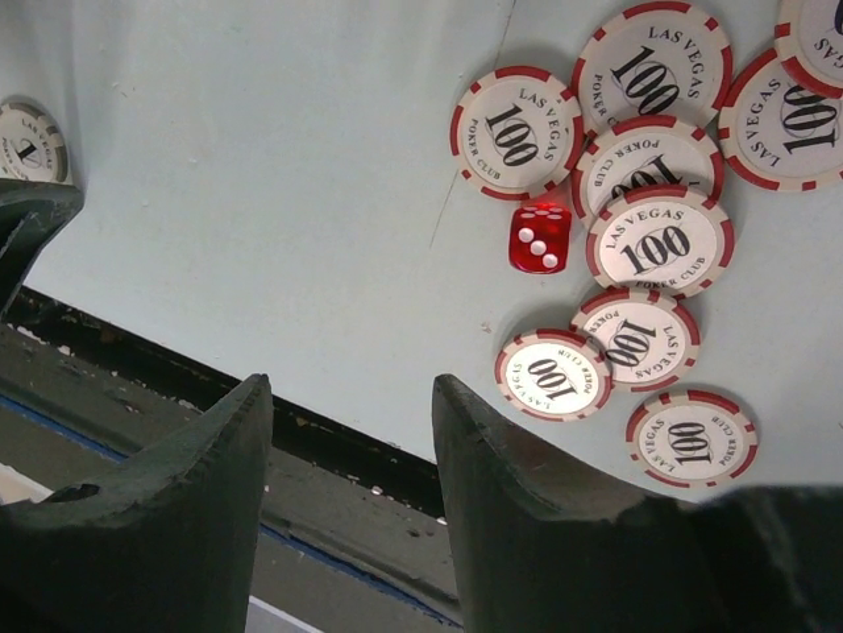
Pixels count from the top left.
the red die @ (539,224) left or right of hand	right
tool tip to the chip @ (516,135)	92mm
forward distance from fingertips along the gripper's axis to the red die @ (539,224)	49mm
